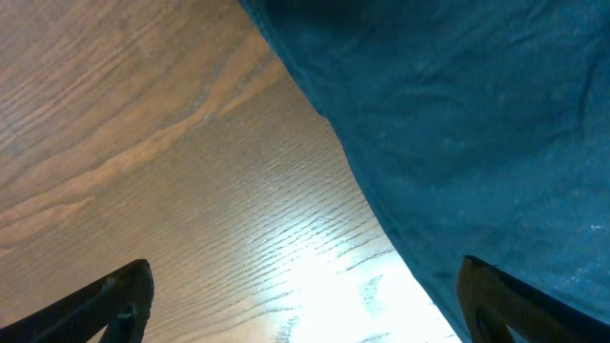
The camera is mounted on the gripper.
Q: Determine the lateral and vertical displacement of the end effector required to align it with the navy cloth at (456, 86) in the gripper's frame. Round it.
A: right: 11 centimeters and up: 3 centimeters
Q: How far ahead of the fingertips is the navy cloth at (456, 86), measured along the gripper's pointing direction? Round it.
A: roughly 15 centimeters
